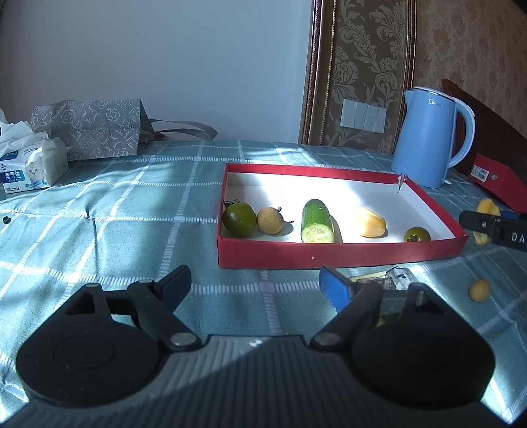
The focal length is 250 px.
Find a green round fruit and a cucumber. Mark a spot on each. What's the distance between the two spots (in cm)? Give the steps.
Green round fruit: at (238, 217), depth ≈ 24.4 cm
Cucumber: at (317, 226), depth ≈ 23.2 cm
Difference in the image plane ≈ 7.7 cm
Depth difference = 24.4 - 23.2 = 1.2 cm
Total distance = sqrt(difference in the image plane^2 + depth difference^2) = sqrt(7.7^2 + 1.2^2) = 7.8 cm
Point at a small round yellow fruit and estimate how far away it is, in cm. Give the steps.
Location: (269, 220)
Opposite edges: (256, 220), (283, 220)
Size in the image = 283 - 256 = 27 px
Real size ≈ 2.8 cm
Distance = focal length * real size / size in the image = 250 * 2.8 / 27 = 25.9 cm
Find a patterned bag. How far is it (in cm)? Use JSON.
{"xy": [97, 128], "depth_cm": 41.6}
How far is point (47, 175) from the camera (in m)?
0.311
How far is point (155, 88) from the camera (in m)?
0.638
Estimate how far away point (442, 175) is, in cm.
47.7
